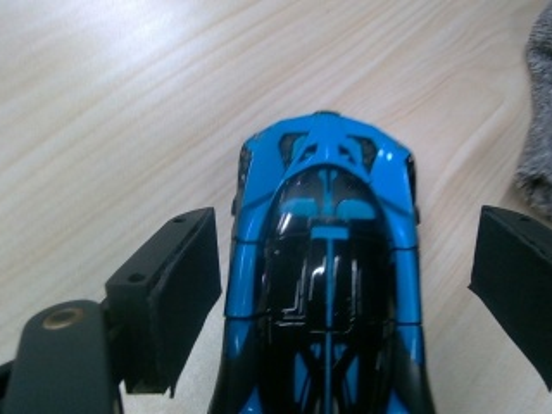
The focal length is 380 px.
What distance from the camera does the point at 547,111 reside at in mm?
171

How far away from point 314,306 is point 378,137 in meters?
0.07

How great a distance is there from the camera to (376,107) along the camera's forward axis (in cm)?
17.8

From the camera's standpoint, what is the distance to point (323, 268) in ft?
0.37

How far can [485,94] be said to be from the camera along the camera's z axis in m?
0.18

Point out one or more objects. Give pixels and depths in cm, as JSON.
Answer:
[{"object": "car", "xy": [325, 259], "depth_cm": 11.4}]

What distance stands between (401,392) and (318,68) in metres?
0.15

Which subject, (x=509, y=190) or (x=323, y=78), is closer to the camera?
(x=509, y=190)

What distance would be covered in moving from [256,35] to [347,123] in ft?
0.28

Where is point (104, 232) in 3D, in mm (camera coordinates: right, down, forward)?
(-69, 10, 158)

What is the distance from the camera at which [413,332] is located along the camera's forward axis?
0.364 ft

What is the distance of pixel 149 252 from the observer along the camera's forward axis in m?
0.08

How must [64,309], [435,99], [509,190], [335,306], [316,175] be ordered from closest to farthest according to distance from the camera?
[64,309], [335,306], [316,175], [509,190], [435,99]

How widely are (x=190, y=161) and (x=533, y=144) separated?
0.16 meters

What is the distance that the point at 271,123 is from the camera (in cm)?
17.7

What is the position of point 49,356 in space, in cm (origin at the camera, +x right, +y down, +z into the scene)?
(-3.3, 2.2, 5.8)

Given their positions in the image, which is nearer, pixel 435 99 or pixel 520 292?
pixel 520 292

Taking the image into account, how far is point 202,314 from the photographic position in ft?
0.29
